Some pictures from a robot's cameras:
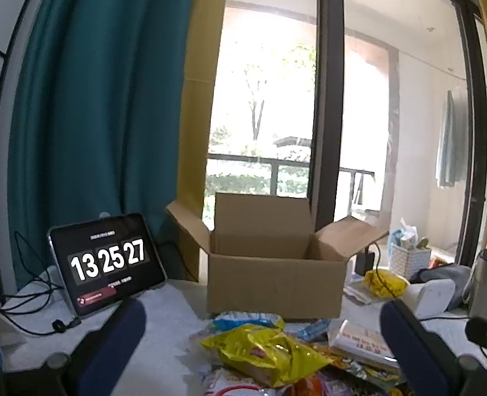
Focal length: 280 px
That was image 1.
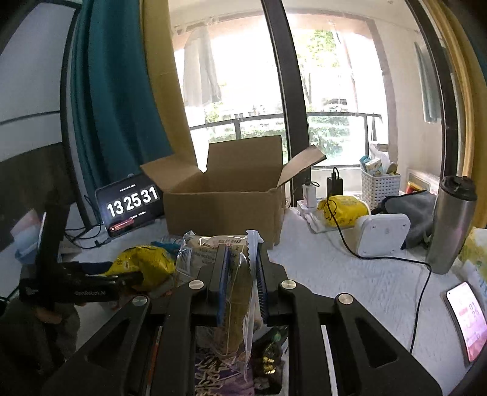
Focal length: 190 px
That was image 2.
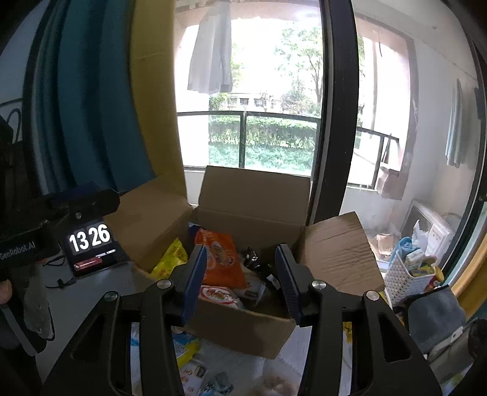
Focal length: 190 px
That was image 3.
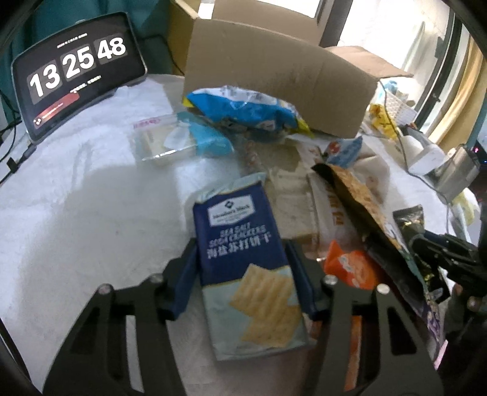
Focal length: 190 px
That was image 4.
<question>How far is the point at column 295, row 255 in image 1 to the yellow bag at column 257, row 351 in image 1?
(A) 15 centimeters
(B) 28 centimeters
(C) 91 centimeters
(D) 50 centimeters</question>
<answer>D</answer>
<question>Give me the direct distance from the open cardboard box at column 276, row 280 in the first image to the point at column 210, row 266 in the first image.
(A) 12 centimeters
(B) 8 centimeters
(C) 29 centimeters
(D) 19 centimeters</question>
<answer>A</answer>
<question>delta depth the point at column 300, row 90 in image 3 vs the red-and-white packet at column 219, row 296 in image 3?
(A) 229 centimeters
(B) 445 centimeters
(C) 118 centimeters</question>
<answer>C</answer>
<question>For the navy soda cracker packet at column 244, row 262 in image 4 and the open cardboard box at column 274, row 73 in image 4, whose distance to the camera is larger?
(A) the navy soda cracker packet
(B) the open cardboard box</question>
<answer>B</answer>
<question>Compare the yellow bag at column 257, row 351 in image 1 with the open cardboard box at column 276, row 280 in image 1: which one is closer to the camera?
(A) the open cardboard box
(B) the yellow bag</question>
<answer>B</answer>
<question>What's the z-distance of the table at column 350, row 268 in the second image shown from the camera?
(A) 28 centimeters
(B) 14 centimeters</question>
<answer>A</answer>
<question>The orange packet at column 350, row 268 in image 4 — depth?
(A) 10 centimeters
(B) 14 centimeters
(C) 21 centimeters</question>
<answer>A</answer>
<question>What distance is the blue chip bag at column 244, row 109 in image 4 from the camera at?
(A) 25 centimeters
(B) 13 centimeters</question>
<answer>B</answer>
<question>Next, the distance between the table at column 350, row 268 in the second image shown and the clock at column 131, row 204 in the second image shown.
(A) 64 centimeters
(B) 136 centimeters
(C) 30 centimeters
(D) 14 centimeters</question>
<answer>A</answer>
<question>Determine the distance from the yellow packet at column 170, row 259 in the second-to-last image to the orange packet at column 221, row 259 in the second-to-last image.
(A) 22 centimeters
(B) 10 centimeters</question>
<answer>B</answer>
